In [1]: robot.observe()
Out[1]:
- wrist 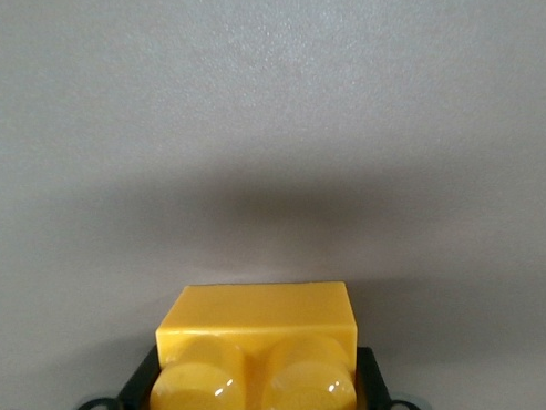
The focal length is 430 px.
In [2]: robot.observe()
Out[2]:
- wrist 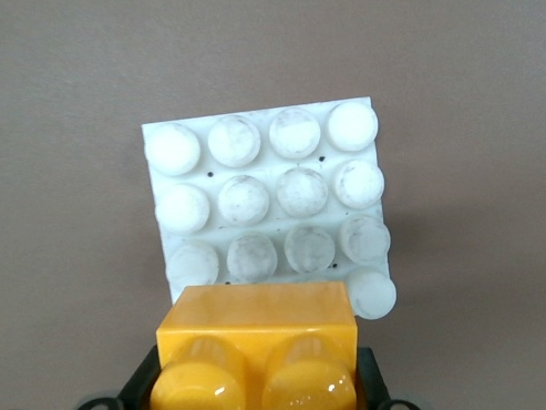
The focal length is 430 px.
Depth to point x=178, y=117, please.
24.1cm
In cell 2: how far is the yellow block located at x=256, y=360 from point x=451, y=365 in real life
19.3cm
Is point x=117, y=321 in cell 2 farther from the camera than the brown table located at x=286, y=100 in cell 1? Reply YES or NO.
YES
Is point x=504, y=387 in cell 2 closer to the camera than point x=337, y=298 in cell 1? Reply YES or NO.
NO
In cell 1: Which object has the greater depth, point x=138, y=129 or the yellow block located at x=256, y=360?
Point x=138, y=129
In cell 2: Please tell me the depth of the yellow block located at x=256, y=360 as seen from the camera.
13.4cm
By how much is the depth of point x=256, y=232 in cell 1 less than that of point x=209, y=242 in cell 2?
8.1cm
